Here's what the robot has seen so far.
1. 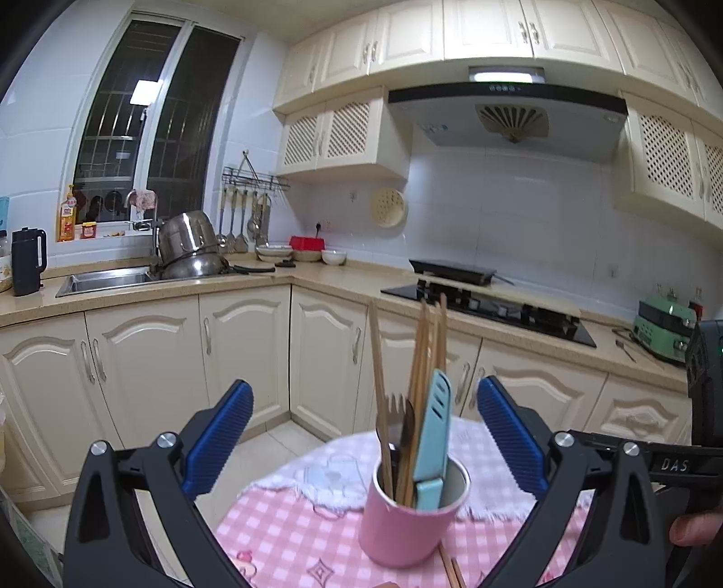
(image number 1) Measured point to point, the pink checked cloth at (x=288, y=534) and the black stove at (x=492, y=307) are 833 mm apart.
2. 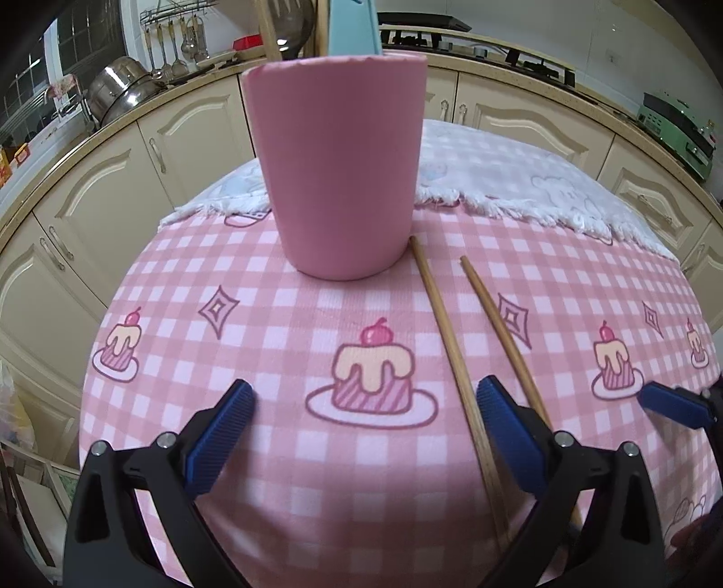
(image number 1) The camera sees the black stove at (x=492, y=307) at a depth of 837 mm.
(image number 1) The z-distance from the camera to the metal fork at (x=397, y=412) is 217 mm.
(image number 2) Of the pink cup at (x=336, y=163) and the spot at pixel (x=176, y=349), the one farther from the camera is the spot at pixel (x=176, y=349).
